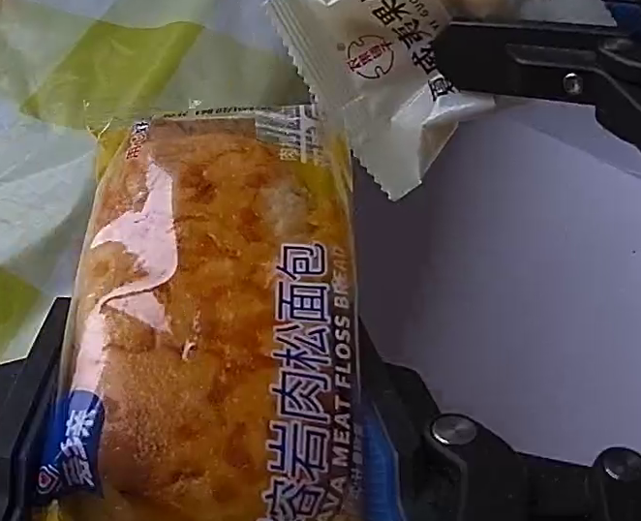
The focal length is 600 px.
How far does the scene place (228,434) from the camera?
0.08m

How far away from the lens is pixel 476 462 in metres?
0.08

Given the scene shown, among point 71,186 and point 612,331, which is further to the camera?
point 612,331

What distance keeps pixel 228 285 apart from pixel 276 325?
0.033ft

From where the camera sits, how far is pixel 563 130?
1.246 ft

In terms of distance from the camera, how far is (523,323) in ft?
1.03

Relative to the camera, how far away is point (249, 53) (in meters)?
0.20

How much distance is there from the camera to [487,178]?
0.35 meters

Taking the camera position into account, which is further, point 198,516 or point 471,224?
point 471,224

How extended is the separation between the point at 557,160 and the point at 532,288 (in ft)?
0.31

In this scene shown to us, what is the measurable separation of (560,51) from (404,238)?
0.21m

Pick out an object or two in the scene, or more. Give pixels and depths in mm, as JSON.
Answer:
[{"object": "meat floss bread", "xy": [212, 344], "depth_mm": 89}, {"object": "white box", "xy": [580, 266], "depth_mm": 336}, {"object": "small white nut packet", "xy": [406, 34], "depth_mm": 138}]

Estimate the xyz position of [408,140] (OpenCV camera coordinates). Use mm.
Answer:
(23, -30, 150)

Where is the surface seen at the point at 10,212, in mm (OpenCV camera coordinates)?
(-98, -13, 172)

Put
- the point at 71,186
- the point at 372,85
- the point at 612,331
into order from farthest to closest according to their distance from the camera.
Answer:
the point at 612,331, the point at 71,186, the point at 372,85

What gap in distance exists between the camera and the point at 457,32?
5.07 inches

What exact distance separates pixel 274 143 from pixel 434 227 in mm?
227

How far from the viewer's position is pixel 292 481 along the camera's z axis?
0.08 metres
